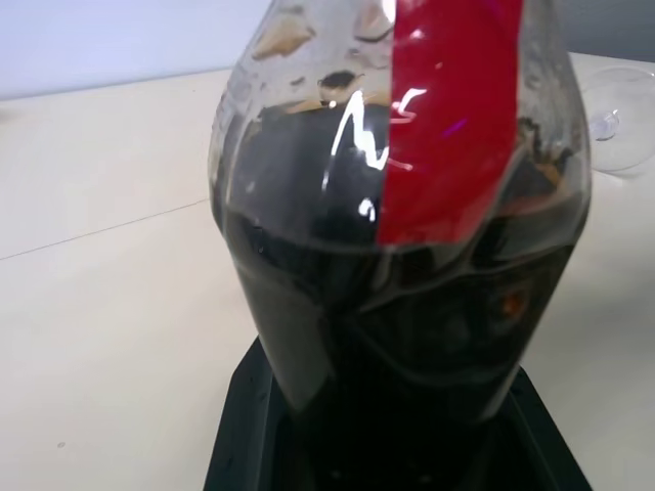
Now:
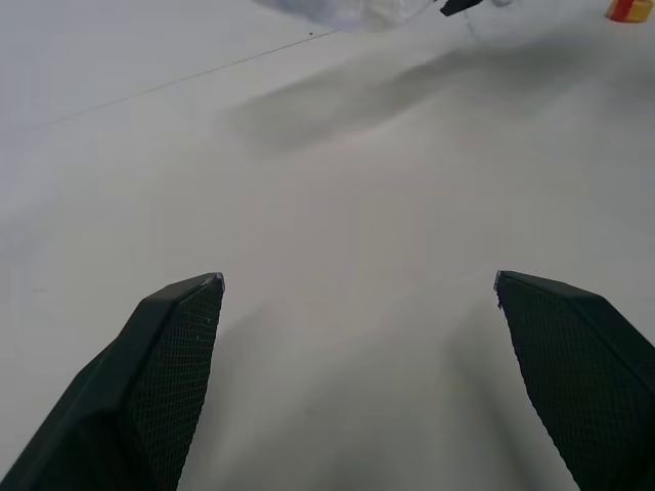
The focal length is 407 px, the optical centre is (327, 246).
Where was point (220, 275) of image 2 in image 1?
on the gripper
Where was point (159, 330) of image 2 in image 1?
on the gripper
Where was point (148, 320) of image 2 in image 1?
on the gripper
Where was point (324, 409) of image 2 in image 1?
out of view
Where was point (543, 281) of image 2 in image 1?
on the gripper
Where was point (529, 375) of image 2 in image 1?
on the gripper
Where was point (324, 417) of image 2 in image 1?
out of view
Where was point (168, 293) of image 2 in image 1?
on the gripper
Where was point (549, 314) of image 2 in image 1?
on the gripper
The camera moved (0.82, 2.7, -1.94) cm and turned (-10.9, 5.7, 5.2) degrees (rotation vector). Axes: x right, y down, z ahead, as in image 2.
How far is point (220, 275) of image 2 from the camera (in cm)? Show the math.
Same point in image 1: it moves with the camera, so can't triangulate
Estimated depth ≈ 10.2 cm
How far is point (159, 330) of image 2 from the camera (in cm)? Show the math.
Same point in image 1: it moves with the camera, so can't triangulate
Estimated depth ≈ 6.7 cm
